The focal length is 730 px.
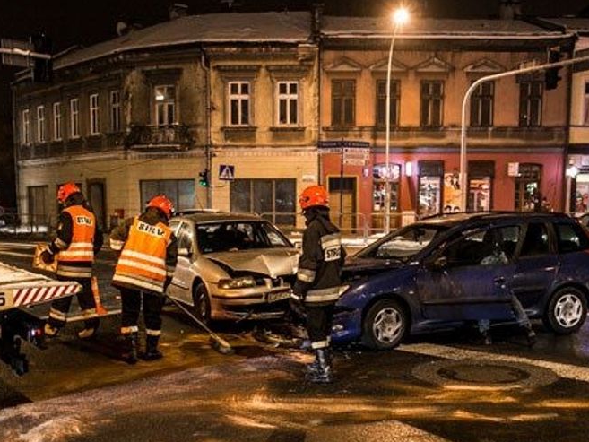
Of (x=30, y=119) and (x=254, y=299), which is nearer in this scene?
(x=254, y=299)

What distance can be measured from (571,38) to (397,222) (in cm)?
1286

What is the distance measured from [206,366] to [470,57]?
28.4 metres

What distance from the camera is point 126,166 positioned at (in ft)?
115

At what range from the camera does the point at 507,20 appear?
36794mm

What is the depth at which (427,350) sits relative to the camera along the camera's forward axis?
9.09 meters

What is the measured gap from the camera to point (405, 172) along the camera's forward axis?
110 ft

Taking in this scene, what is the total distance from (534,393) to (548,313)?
3.22 metres

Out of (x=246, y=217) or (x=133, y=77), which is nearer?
(x=246, y=217)

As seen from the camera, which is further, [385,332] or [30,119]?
[30,119]

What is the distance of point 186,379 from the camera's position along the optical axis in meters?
7.70

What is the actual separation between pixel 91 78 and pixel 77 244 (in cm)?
2954

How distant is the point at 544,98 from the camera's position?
34.1 metres

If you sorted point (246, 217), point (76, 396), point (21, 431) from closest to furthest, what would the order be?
1. point (21, 431)
2. point (76, 396)
3. point (246, 217)

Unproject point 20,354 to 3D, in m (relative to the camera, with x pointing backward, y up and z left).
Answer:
(-6.56, -1.22, 2.51)

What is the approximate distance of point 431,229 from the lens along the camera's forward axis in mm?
10072

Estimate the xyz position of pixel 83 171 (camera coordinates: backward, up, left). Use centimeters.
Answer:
(-3777, 254, 1091)

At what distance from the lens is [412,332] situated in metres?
9.27

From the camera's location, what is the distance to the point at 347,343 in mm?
9296

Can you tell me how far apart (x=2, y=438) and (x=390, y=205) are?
2890 centimetres

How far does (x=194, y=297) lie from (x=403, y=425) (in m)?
5.52

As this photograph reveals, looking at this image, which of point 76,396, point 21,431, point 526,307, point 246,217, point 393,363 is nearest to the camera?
point 21,431

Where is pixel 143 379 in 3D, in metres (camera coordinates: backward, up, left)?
(-7.73, -1.71, 1.62)
